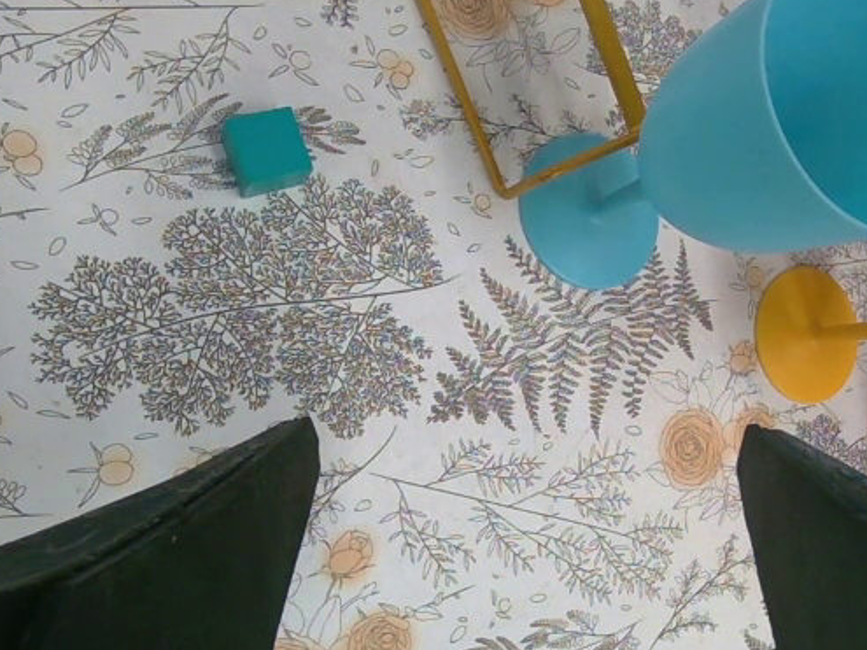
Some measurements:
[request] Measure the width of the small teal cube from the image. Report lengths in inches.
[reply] 1
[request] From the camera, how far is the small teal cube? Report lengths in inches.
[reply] 11
